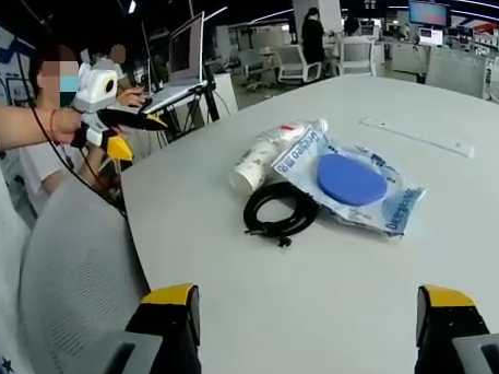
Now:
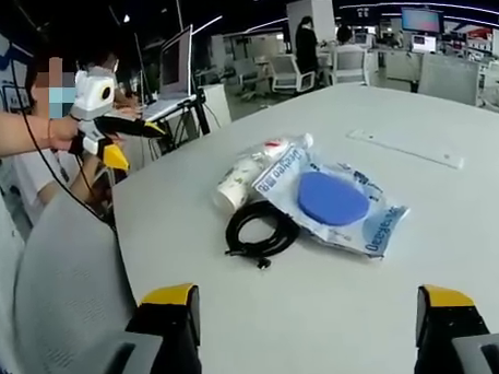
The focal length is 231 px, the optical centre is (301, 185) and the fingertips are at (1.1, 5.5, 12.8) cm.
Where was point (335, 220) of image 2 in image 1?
[355, 200]
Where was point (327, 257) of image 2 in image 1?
[347, 236]
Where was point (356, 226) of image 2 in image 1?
[375, 206]
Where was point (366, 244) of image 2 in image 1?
[386, 223]
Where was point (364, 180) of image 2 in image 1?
[381, 163]
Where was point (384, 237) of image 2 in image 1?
[403, 216]
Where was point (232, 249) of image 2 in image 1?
[251, 229]
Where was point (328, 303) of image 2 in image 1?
[350, 281]
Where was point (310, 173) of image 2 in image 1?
[328, 155]
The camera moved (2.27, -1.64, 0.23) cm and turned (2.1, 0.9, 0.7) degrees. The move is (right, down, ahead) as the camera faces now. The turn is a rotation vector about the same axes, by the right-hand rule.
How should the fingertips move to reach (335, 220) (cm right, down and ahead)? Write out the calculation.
Match in image 1: (355, 200)
Lens distortion: small
Corrected for the turn = (355, 200) rotated by (-2.1, -0.9, -0.7) degrees = (352, 208)
Shift in x = 352 - 335 = 17 px
Pixels from centre = 352 - 301 = 51 px
Depth = (focal length × move right - pixels from centre × move ahead) / shift = (231 × 2.27 - 51 × 0.23) / 17 = (524.37 - 11.73) / 17 = 512.64 / 17 = 30.2 cm
Right of the camera = (x - centre x) × depth / focal length = (335 - 301) × 30.2 / 231 = 4.4 cm
Down from the camera = (y - centre y) × depth / focal length = (220 - 185) × 30.2 / 231 = 4.6 cm
From the fingertips = (right, down, depth) - fingertips = (4.4, 4.6, 30.2) - (1.1, 5.5, 12.8) = (3.3, -0.9, 17.4) cm
Is that point where the fingertips would close? no
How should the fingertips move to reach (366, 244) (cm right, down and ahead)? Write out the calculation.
Match in image 1: (386, 223)
Lens distortion: too large to triangulate
Depth ≈ 27.1 cm
Right of the camera ≈ 8.0 cm
Down from the camera ≈ 7.3 cm
From the fingertips = (right, down, depth) - fingertips = (8.0, 7.3, 27.1) - (1.1, 5.5, 12.8) = (6.9, 1.8, 14.3) cm
Is that point where the fingertips would close? no
